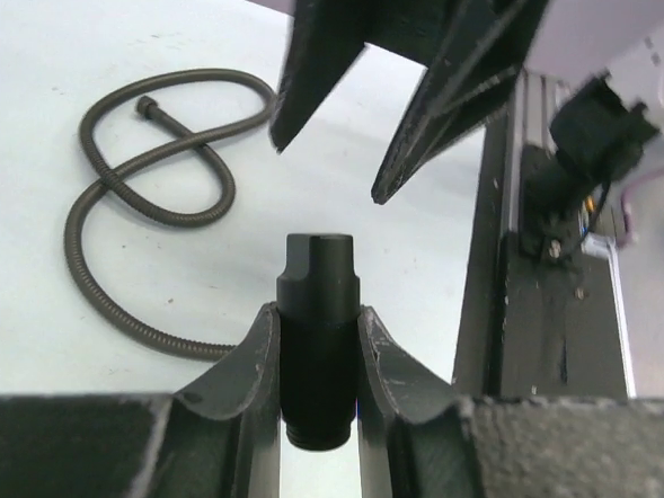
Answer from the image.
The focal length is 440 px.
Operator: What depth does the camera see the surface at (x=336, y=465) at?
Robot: 31.1 cm
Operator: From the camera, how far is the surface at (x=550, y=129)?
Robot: 45.8 cm
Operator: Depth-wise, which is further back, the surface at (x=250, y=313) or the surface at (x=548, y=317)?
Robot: the surface at (x=548, y=317)
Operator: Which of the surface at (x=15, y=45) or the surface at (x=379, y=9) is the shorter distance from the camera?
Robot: the surface at (x=379, y=9)
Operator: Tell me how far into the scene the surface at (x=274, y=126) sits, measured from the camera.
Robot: 19.9 cm
